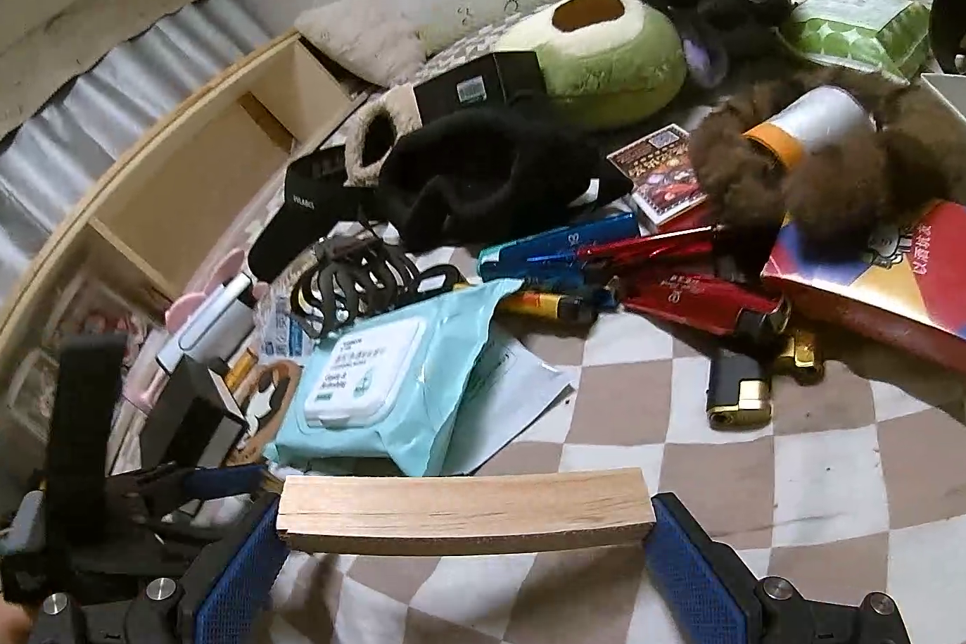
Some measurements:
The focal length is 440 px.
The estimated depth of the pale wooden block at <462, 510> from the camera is 104 mm.
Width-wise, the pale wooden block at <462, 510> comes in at 21 mm.
